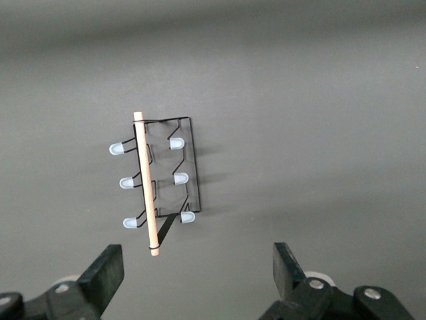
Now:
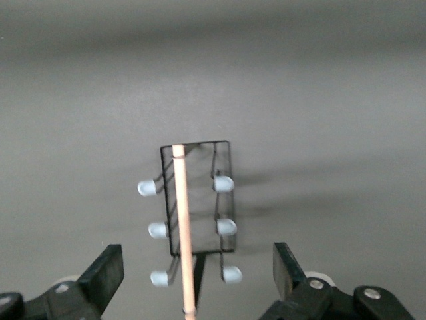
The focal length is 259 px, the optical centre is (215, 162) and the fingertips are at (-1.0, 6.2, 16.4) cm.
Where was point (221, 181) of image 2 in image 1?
[174, 141]
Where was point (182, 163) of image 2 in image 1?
[142, 125]
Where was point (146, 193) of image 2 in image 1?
[116, 153]
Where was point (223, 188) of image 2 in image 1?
[177, 147]
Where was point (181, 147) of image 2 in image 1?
[140, 112]
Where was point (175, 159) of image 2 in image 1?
[136, 122]
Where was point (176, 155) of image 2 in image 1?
[136, 119]
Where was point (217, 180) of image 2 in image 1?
[171, 140]
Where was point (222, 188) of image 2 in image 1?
[176, 147]
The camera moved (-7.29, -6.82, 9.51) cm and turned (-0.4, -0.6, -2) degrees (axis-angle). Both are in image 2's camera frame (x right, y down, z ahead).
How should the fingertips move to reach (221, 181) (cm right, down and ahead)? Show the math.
In image 1: (174, 141)
Lens distortion: small
With the camera's turn undone = (174, 141) rotated by (0.4, 0.6, 2) degrees = (178, 138)
Shift in x = 178 - 221 = -43 px
Pixels from centre = 178 - 215 = -37 px
Depth = (focal length · move right - pixels from centre · move ahead) / shift = (259 · (-7.29) - (-37) · 9.51) / (-43) = (-1888.11 - (-351.87)) / (-43) = -1536.24 / (-43) = 35.7 cm
Right of the camera ≈ 1.0 cm
Down from the camera ≈ 2.6 cm
From the fingertips = (right, down, depth) - fingertips = (1.0, 2.6, 35.7) - (-1.0, 6.2, 16.4) = (2.0, -3.6, 19.3) cm
Between the fingers? no
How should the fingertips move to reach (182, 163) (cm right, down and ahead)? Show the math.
In image 1: (142, 125)
Lens distortion: small
With the camera's turn undone = (142, 125) rotated by (0.4, 0.6, 2) degrees = (146, 121)
Shift in y = 121 - 163 = -42 px
Pixels from centre = 121 - 162 = -41 px
Depth = (focal length · move down - pixels from centre · move ahead) / shift = (259 · (-6.82) - (-41) · 9.51) / (-42) = (-1766.38 - (-389.91)) / (-42) = -1376.47 / (-42) = 32.8 cm
Right of the camera ≈ -4.1 cm
Down from the camera ≈ 0.0 cm
From the fingertips = (right, down, depth) - fingertips = (-4.1, 0.0, 32.8) - (-1.0, 6.2, 16.4) = (-3.1, -6.2, 16.4) cm
Between the fingers? no
